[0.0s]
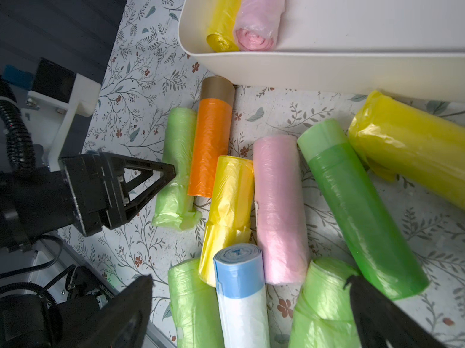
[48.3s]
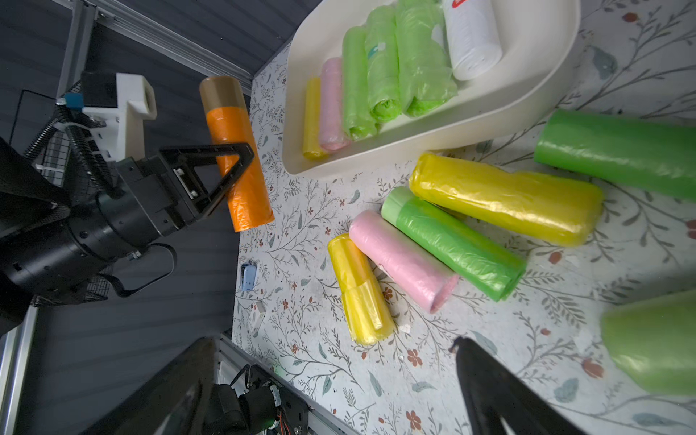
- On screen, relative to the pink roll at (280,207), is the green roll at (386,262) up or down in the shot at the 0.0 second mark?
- Down
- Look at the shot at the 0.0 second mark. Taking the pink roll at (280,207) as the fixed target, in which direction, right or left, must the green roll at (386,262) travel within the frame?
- Left
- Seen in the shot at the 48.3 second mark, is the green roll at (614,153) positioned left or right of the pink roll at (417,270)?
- Right
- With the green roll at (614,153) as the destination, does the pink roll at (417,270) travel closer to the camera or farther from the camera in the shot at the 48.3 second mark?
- Closer
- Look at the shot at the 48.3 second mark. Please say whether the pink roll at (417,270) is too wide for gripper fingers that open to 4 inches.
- No
